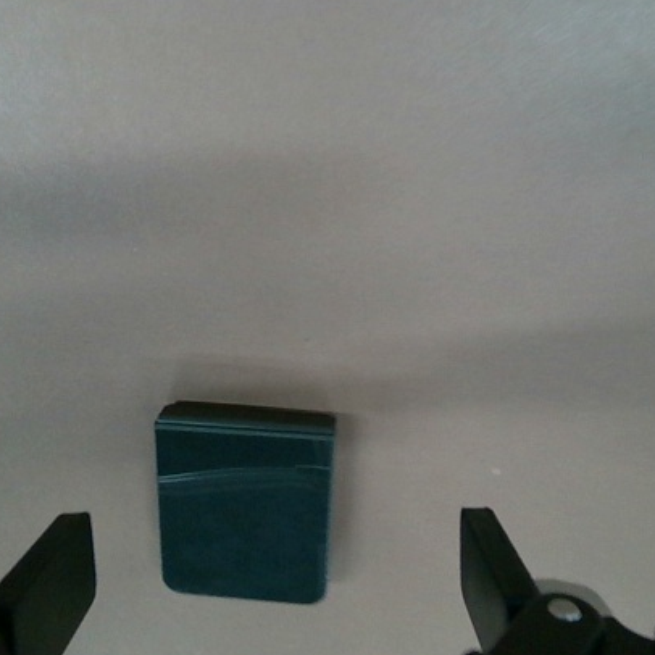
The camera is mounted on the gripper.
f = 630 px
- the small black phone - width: 6.8cm
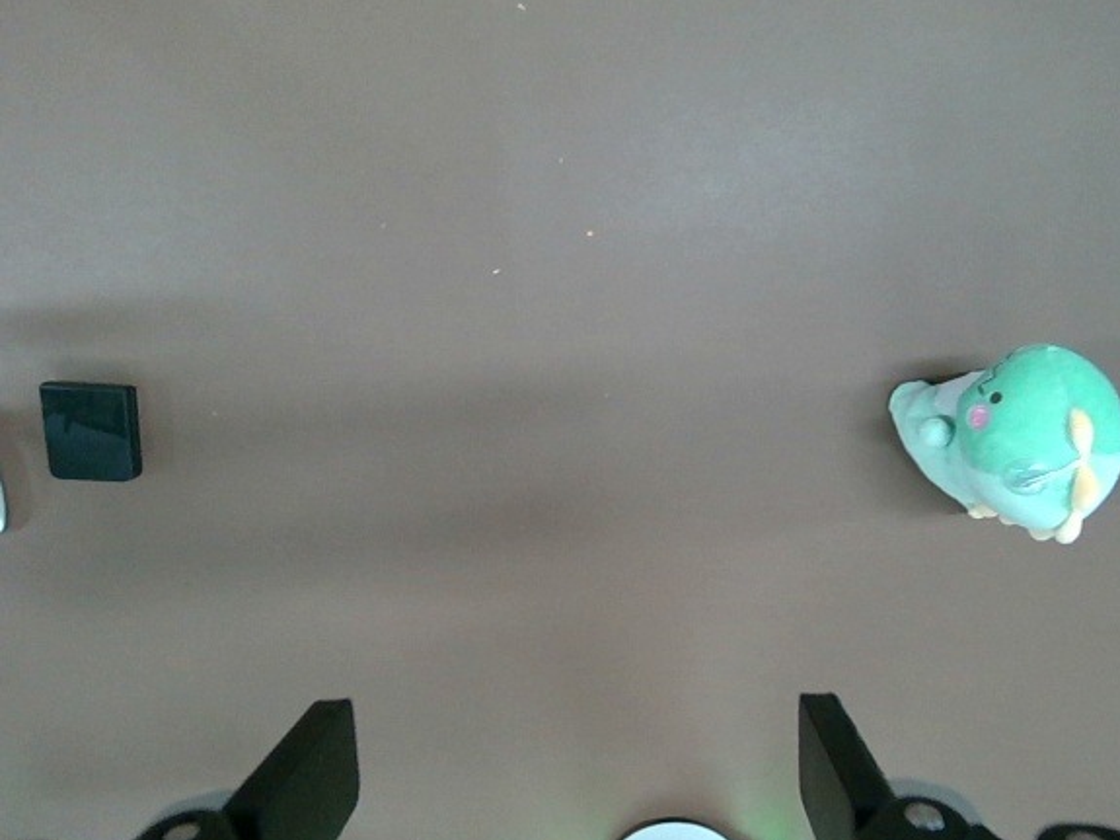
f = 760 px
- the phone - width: 7.6cm
